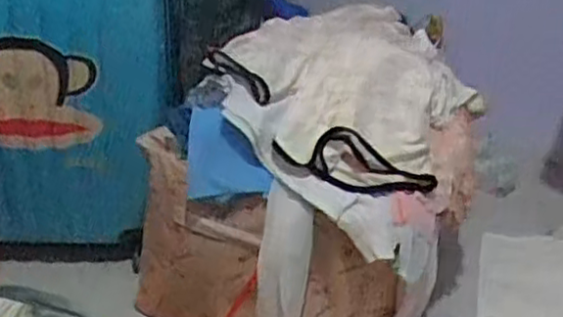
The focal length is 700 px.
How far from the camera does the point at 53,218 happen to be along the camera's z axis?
1.238 meters

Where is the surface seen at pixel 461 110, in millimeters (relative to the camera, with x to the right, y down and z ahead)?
(306, -82, 1171)

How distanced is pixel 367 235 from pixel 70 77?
20.42 inches

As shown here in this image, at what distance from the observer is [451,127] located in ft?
3.626

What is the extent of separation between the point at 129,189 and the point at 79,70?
8.58 inches

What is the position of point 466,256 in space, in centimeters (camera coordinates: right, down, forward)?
(36.2, 19.2, 136.1)

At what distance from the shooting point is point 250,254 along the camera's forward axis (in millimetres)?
996

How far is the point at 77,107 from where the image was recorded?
3.614 feet

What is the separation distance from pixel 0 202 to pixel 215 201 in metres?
0.451

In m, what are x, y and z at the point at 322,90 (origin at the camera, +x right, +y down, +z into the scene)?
(0.056, -0.092, 0.940)

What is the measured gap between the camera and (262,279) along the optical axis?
994 mm

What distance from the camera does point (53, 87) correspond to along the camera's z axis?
1.087 metres

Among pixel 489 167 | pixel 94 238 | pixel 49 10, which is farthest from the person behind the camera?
pixel 489 167

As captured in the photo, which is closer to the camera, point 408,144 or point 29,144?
point 408,144

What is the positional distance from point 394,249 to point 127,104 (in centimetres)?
46.3

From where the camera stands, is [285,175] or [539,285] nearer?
[285,175]

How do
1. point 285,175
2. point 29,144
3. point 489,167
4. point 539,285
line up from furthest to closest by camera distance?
point 489,167
point 539,285
point 29,144
point 285,175

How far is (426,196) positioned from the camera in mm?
1002

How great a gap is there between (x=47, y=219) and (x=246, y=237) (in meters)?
0.433

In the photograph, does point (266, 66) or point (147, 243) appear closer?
point (266, 66)

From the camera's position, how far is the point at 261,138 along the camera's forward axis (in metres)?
0.930

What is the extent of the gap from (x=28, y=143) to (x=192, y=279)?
344 mm

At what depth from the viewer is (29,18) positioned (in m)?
1.042
